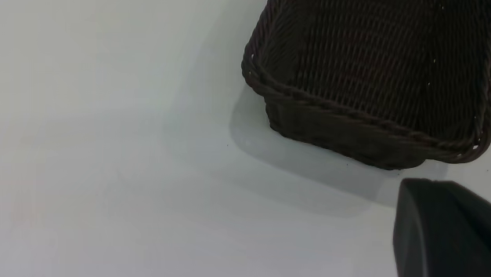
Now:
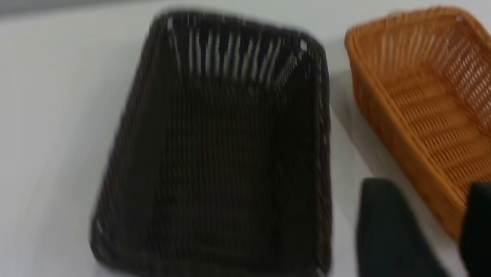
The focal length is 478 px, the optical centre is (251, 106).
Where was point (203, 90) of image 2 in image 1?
out of view
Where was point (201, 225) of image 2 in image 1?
[341, 97]
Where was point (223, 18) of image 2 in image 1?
out of view
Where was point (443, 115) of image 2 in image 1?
out of view
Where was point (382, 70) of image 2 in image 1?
out of view
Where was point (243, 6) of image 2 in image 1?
out of view
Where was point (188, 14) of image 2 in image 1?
out of view
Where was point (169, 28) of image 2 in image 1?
out of view
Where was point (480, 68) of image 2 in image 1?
out of view
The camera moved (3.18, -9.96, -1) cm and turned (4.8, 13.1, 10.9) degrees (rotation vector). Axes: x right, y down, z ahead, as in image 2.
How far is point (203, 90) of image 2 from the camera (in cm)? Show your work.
In image 1: out of view, so can't triangulate
Depth by eye ≈ 61.1 cm
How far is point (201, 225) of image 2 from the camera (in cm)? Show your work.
In image 1: (341, 97)
Lens distortion: small
Corrected for the turn = (341, 97) rotated by (-4.8, -13.1, -10.9) degrees = (232, 131)
Disparity in y = 131 − 225 = -94 px
Pixels from centre = 131 − 106 = 25 px
Depth = (focal length × move down − pixels from centre × move ahead) / disparity = (478 × (-9.96) − 25 × (-1)) / (-94) = (-4760.88 − (-25)) / (-94) = -4735.88 / (-94) = 50.4 cm
